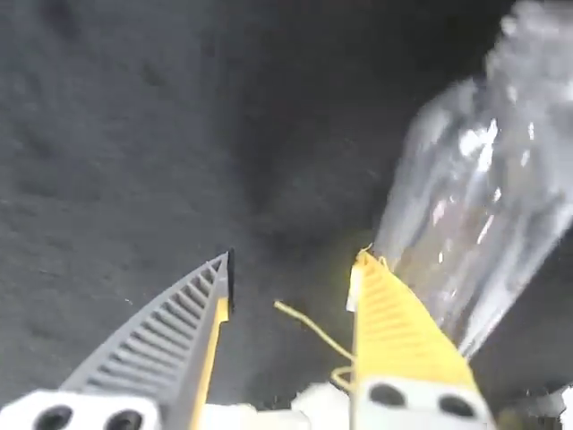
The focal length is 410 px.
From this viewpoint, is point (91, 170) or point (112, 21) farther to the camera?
point (91, 170)

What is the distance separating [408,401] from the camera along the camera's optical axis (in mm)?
73

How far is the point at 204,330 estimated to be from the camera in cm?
9.7

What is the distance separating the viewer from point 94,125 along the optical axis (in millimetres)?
112

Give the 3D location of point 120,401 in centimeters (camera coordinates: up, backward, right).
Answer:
(-3.3, -7.1, -2.7)

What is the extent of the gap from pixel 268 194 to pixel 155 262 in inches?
2.04

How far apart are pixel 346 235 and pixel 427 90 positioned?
5.6 cm

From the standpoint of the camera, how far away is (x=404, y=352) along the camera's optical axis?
8.8 centimetres

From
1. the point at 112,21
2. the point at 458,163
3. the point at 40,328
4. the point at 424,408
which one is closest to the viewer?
the point at 424,408

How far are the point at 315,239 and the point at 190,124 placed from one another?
0.199 ft

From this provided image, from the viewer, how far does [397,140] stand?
11.9 cm

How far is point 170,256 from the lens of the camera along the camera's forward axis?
148 mm

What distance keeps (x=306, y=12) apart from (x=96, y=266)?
0.369 feet

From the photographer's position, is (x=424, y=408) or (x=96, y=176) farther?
(x=96, y=176)

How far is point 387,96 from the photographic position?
11.0 centimetres

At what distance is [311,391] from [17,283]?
149mm

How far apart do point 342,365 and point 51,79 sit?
17.4cm

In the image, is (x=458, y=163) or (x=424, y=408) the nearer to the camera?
(x=424, y=408)

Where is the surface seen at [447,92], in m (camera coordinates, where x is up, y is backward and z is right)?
(0.031, -0.109, 0.046)

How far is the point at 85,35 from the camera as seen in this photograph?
0.096 meters

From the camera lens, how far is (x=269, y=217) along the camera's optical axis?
137mm

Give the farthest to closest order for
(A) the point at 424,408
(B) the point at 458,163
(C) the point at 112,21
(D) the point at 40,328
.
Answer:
1. (D) the point at 40,328
2. (B) the point at 458,163
3. (C) the point at 112,21
4. (A) the point at 424,408

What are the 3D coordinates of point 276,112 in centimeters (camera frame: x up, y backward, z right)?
(2.6, -11.2, 0.0)
